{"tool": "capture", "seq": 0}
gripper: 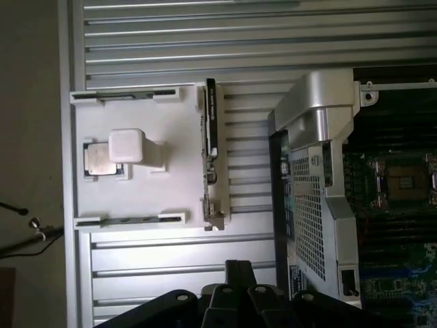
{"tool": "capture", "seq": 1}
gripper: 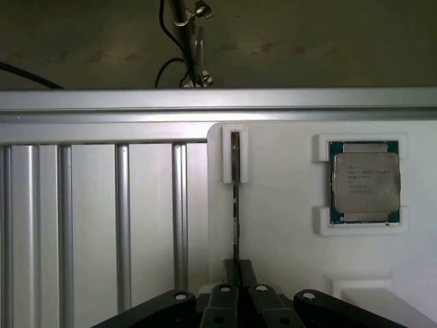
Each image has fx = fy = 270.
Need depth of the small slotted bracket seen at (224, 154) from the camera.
Approximately 6.2 inches.
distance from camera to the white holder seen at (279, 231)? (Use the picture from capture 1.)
Approximately 7.0 inches.
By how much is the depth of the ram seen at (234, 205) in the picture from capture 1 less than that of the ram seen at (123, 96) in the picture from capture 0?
7.2 inches.
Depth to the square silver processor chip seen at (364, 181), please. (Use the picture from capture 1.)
Approximately 6.6 inches.
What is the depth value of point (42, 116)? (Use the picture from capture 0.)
Approximately 50.0 inches.
